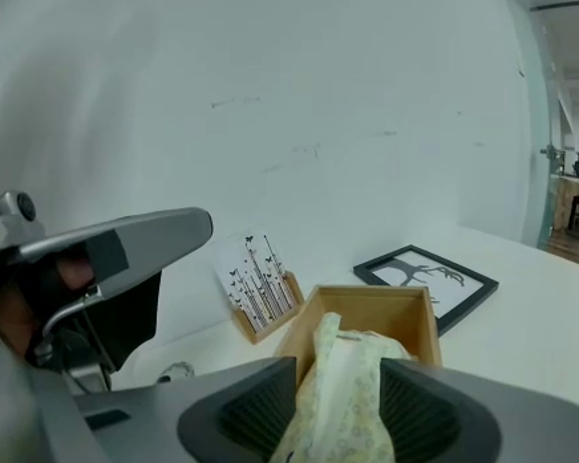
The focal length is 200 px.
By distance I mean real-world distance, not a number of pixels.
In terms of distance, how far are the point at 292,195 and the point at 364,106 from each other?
197 mm

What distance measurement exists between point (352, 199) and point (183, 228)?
0.280 m

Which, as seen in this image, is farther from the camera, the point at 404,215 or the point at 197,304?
the point at 404,215

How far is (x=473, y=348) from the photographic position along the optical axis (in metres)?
0.132

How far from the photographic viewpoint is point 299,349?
16.1 cm

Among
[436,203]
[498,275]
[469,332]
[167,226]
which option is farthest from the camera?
[436,203]

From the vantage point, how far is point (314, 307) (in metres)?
0.192

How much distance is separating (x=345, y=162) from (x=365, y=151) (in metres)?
0.044

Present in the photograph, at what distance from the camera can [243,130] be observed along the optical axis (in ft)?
0.883

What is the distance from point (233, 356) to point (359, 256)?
26.8cm

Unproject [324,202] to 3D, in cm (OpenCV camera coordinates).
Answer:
(5.5, -4.7, 31.8)

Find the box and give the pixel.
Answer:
(367, 303)

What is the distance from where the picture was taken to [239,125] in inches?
10.49

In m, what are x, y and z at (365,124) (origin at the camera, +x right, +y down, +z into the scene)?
(0.121, -0.187, 0.309)

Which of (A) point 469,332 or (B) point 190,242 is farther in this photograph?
(A) point 469,332

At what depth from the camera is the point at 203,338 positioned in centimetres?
28.5

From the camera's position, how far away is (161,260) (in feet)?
0.313

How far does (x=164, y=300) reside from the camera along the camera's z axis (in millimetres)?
281

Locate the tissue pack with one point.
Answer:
[331, 450]
